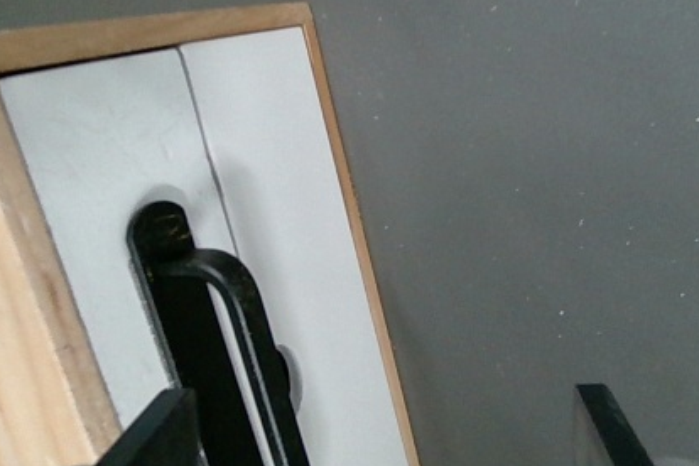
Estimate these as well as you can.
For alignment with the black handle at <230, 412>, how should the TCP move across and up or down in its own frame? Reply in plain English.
The alignment correction needed for the black handle at <230, 412> in the tool frame is 2.6 in left and 1.4 in down.
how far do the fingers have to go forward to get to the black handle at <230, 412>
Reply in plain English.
The gripper's remaining advance to be level with the black handle at <230, 412> is 3.4 in.
